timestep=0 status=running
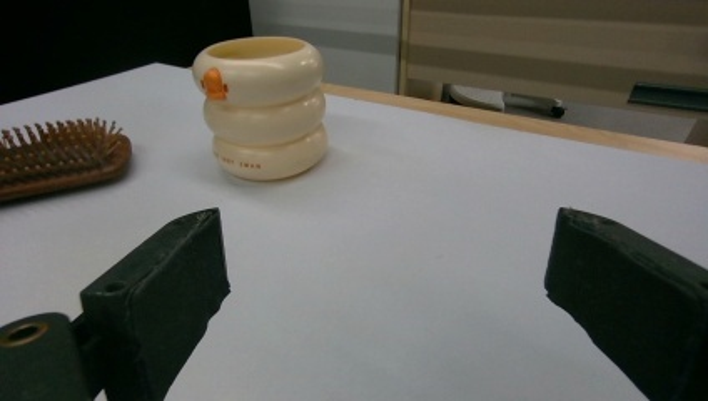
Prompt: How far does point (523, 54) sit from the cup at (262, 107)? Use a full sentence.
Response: The distance separating the cup at (262, 107) and point (523, 54) is roughly 49.9 inches.

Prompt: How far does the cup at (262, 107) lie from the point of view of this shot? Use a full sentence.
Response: The estimated depth of the cup at (262, 107) from the camera is 10.6 inches.

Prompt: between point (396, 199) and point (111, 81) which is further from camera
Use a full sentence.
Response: Between point (396, 199) and point (111, 81), the more distant from the lens is point (111, 81).

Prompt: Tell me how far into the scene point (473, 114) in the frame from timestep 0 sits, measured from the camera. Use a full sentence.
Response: From the lens, point (473, 114) in the frame from timestep 0 is about 18.5 inches away.

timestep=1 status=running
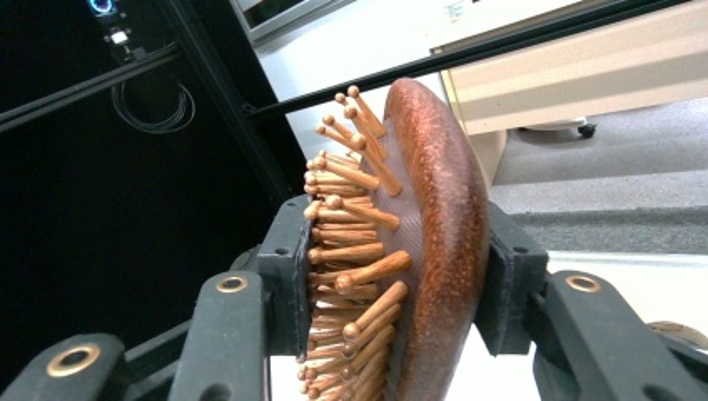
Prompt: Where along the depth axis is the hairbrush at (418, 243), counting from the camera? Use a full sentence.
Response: In camera coordinates, the hairbrush at (418, 243) has a depth of 3.2 inches.

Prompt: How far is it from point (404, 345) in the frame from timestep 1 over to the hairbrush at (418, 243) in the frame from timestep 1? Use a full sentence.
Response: The hairbrush at (418, 243) in the frame from timestep 1 lies at a distance from point (404, 345) in the frame from timestep 1 of about 1.0 inches.

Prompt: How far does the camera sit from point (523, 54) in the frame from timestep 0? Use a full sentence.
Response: Looking through the camera, point (523, 54) in the frame from timestep 0 is about 49.5 inches away.

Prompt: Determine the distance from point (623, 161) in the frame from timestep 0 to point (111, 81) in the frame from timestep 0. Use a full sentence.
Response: The vector from point (623, 161) in the frame from timestep 0 to point (111, 81) in the frame from timestep 0 has a length of 26.6 inches.

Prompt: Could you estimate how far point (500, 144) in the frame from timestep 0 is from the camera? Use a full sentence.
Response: Measured from the camera, point (500, 144) in the frame from timestep 0 is 14.0 inches away.

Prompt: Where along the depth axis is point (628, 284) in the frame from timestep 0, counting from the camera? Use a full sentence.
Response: Point (628, 284) in the frame from timestep 0 has a depth from the camera of 2.8 inches.

